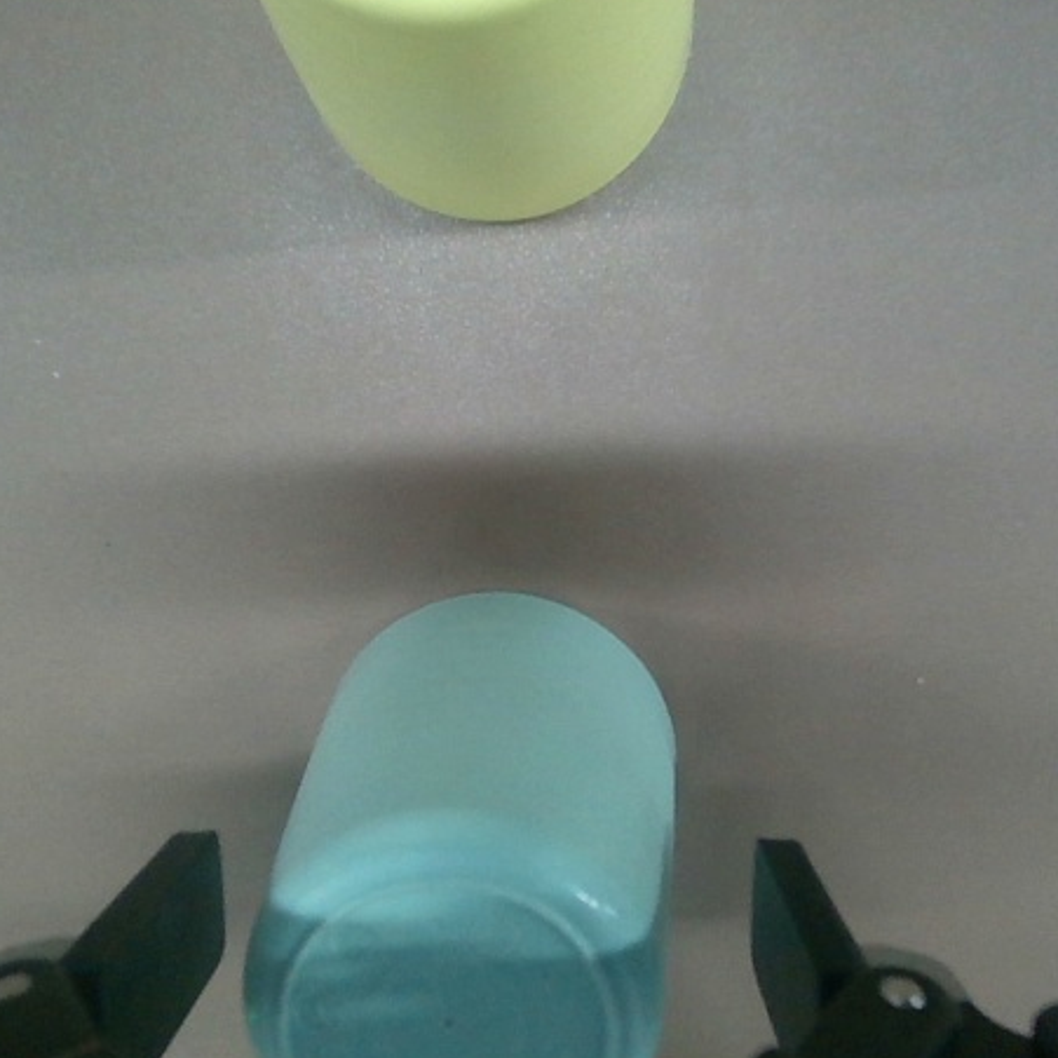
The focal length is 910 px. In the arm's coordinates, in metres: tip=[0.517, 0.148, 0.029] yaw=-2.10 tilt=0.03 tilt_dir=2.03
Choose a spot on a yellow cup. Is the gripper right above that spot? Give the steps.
Yellow cup: pixel (482, 71)
Going straight down, the gripper lands at: (497, 861)
Gap right in the image ≈ 0.003 m
Gap up in the image ≈ 0.123 m
Image right, in the arm's axes = (cos(yaw), sin(yaw)) = (cos(-2.10), sin(-2.10)) = (-0.505, -0.863)
Image up, in the arm's axes = (-sin(yaw), cos(yaw)) = (0.863, -0.505)
Move = gap right × image right + gap up × image up = 0.003 × (-0.505, -0.863) + 0.123 × (0.863, -0.505) = (0.105, -0.065) m
New position = tip + move = (0.517, 0.148) + (0.105, -0.065) = (0.622, 0.083) m
Distance to move = √(0.105² + (-0.065)²) = 0.123 m
Lined up (within 0.02 m)? 0.123 ≥ 0.02, so no
